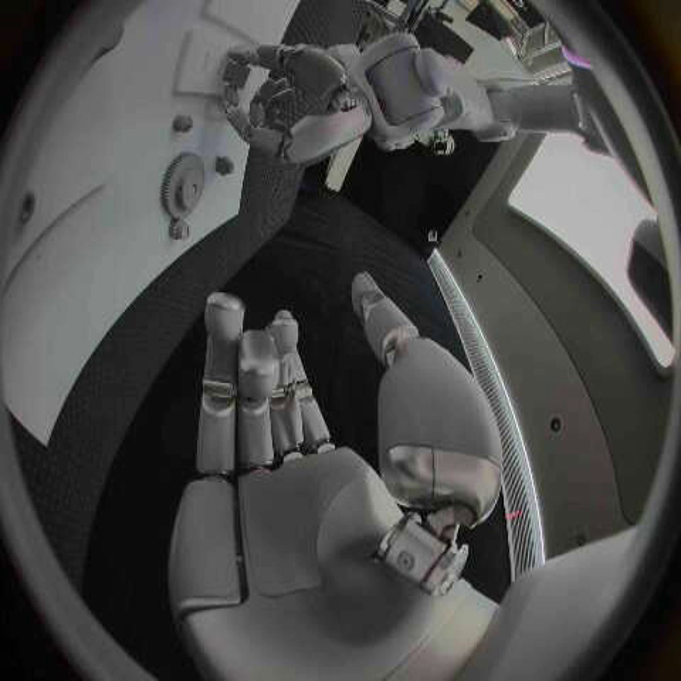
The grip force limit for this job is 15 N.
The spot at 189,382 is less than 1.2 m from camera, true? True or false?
true
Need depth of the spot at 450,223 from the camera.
1.99 m
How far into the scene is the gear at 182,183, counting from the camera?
0.13 m
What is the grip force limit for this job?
The grip force limit is 15 N.
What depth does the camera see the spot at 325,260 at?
1.22 m
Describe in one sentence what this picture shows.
A round, wide-angle view shows two grey robotic hands, one close up with its palm showing and one further off, near a pale surface with several toothed gears on it.
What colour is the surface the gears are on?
White or pale grey
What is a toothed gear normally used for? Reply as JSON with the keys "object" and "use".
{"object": "gear", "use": "passing turning motion and force from one rotating part to another"}
